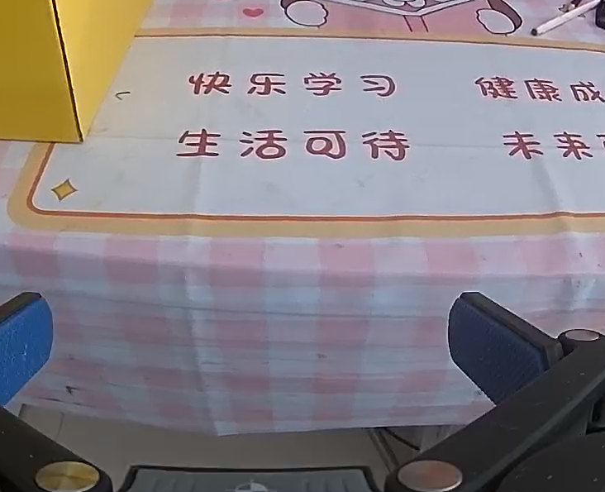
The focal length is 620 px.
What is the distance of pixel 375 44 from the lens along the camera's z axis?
44.0 cm

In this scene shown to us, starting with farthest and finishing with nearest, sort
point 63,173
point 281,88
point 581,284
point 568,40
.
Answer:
1. point 568,40
2. point 281,88
3. point 63,173
4. point 581,284

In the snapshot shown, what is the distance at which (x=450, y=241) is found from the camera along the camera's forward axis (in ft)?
1.023

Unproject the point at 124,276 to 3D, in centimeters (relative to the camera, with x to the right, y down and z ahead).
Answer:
(-8.8, 1.7, 30.0)

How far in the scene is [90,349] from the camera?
13.80 inches

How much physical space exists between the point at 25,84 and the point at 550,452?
1.085ft

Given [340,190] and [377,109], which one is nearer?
[340,190]

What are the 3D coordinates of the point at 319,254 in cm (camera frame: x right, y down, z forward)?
(0.8, 0.4, 30.2)

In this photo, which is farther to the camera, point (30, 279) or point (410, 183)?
point (410, 183)

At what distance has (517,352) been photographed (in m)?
0.105

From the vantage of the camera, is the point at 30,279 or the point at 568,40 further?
the point at 568,40

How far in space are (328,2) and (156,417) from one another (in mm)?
352

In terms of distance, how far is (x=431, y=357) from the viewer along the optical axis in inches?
13.36

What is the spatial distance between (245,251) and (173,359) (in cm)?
9.4

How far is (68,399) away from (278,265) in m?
0.218

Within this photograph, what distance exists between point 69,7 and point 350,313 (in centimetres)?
21.9

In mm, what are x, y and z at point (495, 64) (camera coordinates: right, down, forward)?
(146, -130, 431)

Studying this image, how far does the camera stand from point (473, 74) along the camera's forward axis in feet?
1.372

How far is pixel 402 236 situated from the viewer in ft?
1.023

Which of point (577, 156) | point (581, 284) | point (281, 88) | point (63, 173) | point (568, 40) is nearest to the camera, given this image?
point (581, 284)

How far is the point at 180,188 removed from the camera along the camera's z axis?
32.8cm

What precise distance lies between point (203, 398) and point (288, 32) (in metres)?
0.271

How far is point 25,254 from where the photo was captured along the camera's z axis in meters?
0.295
